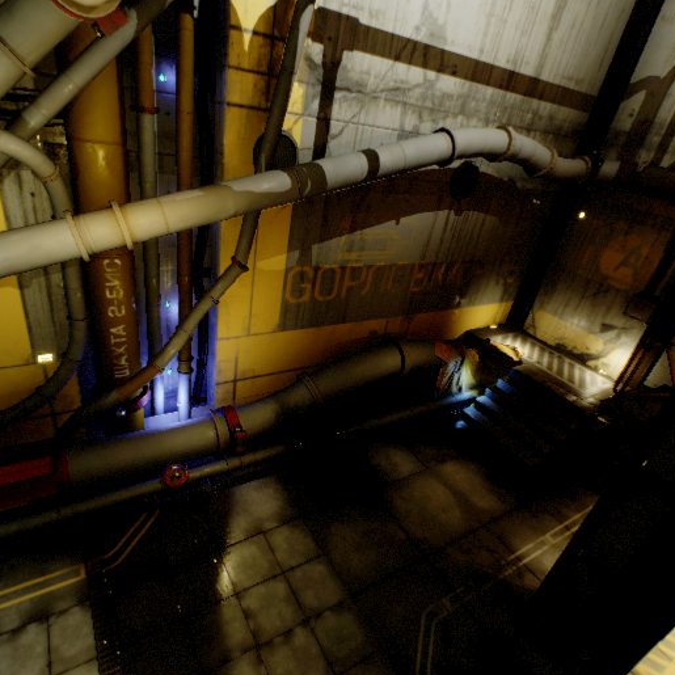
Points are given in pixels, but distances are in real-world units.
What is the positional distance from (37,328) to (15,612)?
3.86 metres

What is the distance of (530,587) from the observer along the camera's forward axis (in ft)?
22.4

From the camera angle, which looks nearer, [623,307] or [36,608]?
[36,608]

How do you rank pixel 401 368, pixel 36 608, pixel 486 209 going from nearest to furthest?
1. pixel 36 608
2. pixel 401 368
3. pixel 486 209

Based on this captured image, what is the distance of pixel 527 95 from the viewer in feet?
31.0

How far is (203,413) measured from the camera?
342 inches

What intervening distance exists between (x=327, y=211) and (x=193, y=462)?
541cm

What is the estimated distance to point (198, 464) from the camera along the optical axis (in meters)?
7.75

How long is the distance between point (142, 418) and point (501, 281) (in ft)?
33.1

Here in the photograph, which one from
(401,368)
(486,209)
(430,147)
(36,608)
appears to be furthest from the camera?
(486,209)

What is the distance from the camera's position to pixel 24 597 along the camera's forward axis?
206 inches

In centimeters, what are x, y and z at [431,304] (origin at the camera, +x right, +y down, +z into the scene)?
(244, -85, 1114)

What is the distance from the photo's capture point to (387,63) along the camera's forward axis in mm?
7336

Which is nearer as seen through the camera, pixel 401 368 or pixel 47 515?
pixel 47 515

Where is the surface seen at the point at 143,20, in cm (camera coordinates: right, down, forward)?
(-232, -378, 495)

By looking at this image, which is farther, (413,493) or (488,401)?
(488,401)

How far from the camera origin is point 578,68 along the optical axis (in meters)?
9.93

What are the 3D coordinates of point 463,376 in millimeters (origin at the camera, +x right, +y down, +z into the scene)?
(3279, 1045, 11202)

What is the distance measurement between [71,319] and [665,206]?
12.5 metres

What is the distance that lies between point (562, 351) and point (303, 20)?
1061 cm

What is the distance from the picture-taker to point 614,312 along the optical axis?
441 inches

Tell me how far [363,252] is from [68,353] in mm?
5852

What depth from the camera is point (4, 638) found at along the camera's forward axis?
15.8 feet
